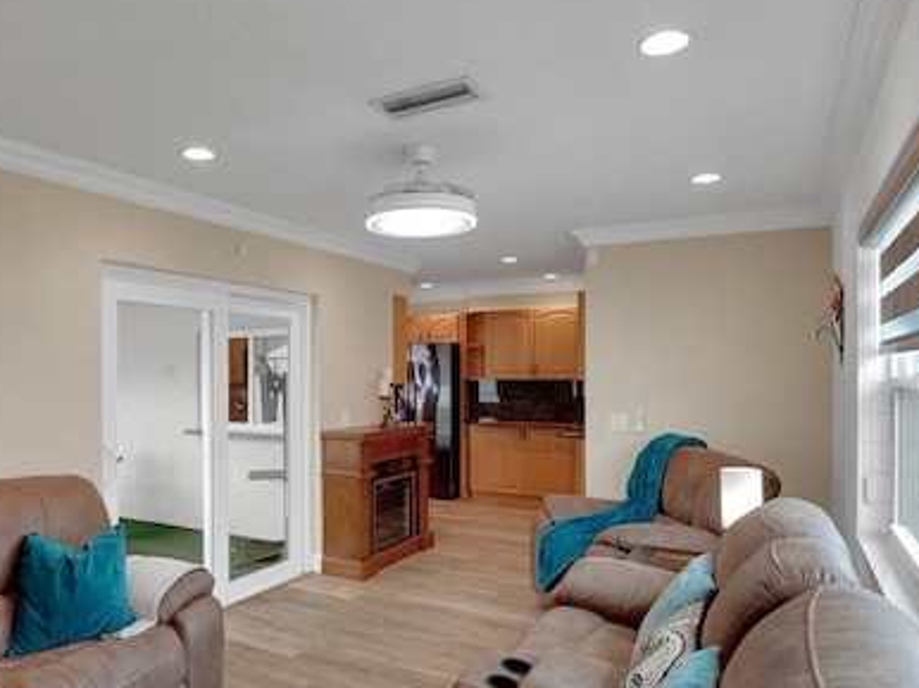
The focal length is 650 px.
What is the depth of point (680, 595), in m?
2.100
